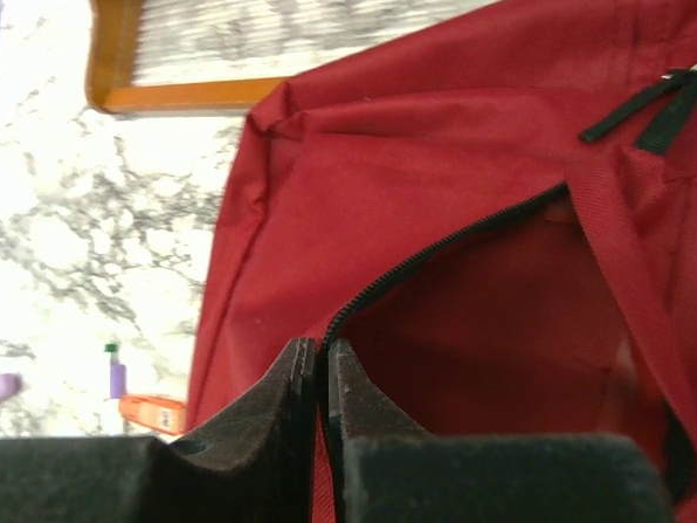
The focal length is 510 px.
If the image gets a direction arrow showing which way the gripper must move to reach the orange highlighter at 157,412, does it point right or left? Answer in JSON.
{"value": "left"}
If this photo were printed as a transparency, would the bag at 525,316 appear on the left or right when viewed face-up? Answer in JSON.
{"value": "right"}
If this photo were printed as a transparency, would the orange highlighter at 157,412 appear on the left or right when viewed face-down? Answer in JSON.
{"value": "right"}
